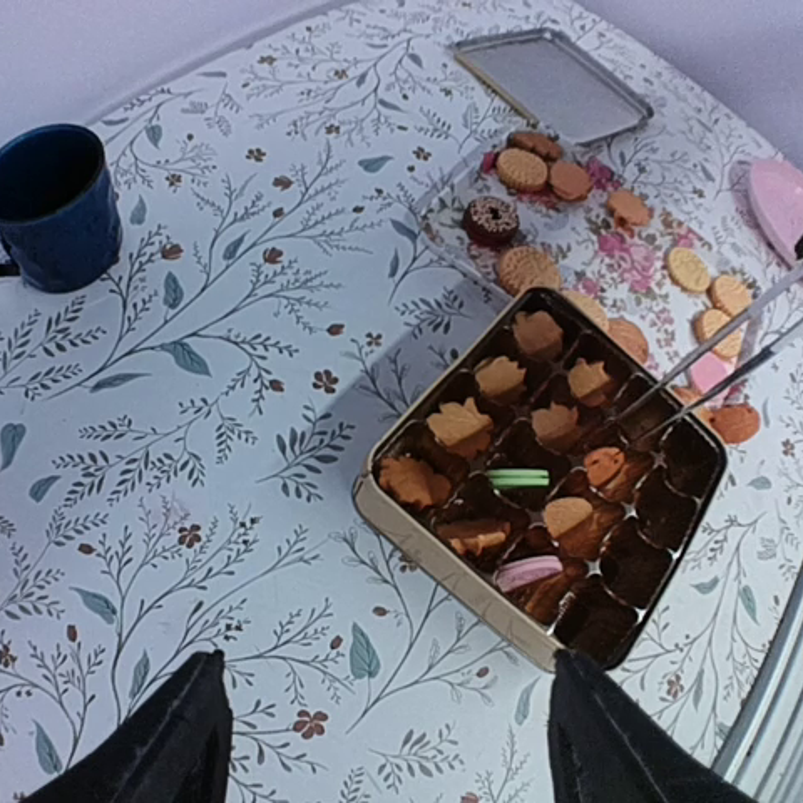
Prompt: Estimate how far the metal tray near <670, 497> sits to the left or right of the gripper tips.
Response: The TCP must translate sideways to align with the metal tray near <670, 497>, by 17.6 cm right.

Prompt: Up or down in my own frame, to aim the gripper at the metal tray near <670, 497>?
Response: In gripper coordinates, the vertical direction toward the metal tray near <670, 497> is down.

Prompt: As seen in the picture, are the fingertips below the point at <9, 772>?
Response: No.

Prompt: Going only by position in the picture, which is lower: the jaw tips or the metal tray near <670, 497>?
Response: The jaw tips are lower in the picture.

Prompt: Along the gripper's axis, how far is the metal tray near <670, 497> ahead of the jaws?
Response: Counting only the direction the gripper points, the metal tray near <670, 497> is ahead of the jaw tips by 20.5 cm.

